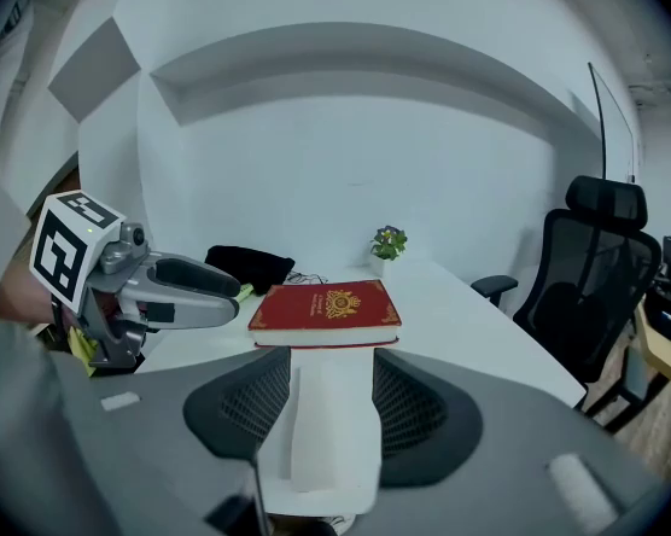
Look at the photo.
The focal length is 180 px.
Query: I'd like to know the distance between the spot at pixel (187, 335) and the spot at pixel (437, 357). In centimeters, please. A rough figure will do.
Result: 51
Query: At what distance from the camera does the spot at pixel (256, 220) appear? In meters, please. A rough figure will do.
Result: 0.55
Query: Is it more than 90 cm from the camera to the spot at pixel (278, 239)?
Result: No
